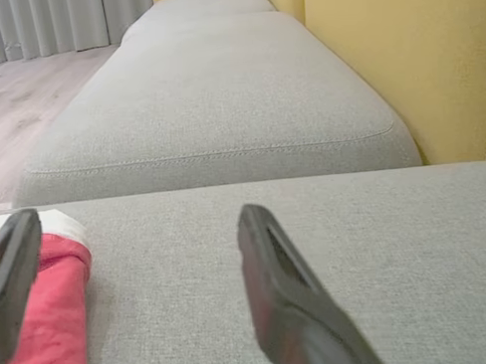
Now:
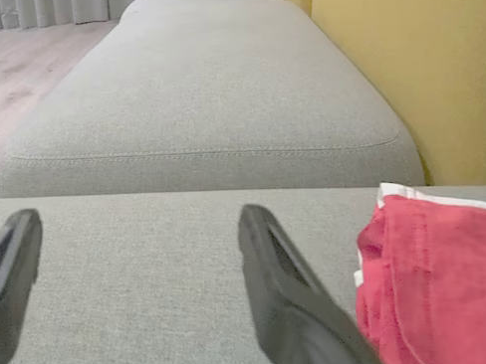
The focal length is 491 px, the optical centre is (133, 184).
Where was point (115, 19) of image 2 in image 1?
[115, 43]
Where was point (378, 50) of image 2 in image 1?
[370, 49]
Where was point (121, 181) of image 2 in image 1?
[136, 187]
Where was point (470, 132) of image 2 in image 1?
[459, 116]
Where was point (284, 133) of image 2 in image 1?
[285, 131]
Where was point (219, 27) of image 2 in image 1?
[217, 41]
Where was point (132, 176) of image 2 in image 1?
[146, 181]
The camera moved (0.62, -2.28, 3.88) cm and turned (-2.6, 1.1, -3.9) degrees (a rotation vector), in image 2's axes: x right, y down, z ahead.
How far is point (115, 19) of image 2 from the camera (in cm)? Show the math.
Same point in image 1: (115, 43)
Lens distortion: small
With the camera's turn undone = (115, 43) rotated by (2.6, -1.1, 3.9) degrees = (116, 17)
Shift in y = 17 - 19 = -2 px, too small to triangulate
Depth by eye ≈ 370.9 cm
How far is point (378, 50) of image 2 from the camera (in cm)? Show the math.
Same point in image 1: (370, 49)
Lens distortion: small
With the camera's turn undone = (370, 49) rotated by (2.6, -1.1, 3.9) degrees = (371, 42)
Shift in y = 42 - 50 = -8 px, too small to triangulate
Depth by eye ≈ 79.1 cm
